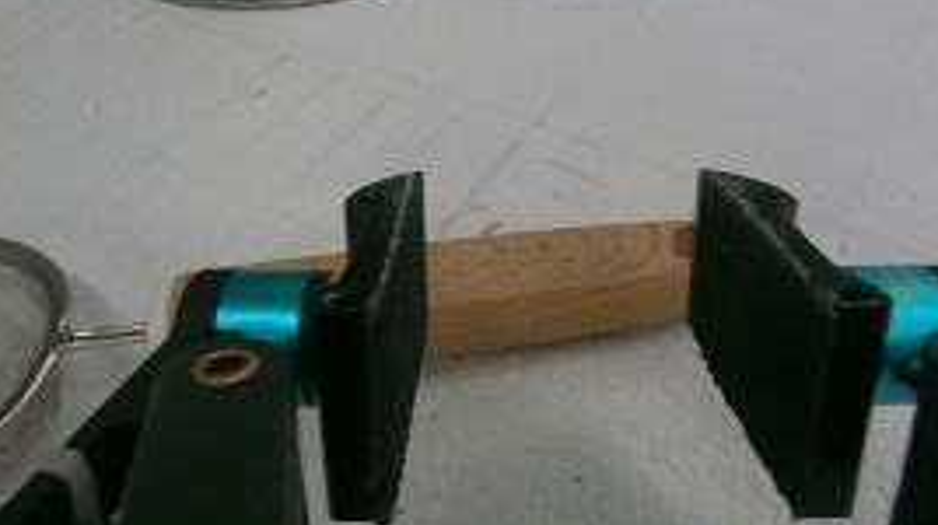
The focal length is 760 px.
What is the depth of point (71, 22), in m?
0.241
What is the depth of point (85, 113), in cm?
20.5
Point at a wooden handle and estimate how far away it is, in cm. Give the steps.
Pixel: (526, 288)
Edge pixels: (553, 232), (565, 337)
Span in pixels = √((565 − 553)² + (337 − 232)²) = 106 px
Physical span ≈ 1.9 cm
Depth = focal length × physical span / span in pixels = 760 × 1.9 / 106 = 13.6 cm
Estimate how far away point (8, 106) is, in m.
0.210
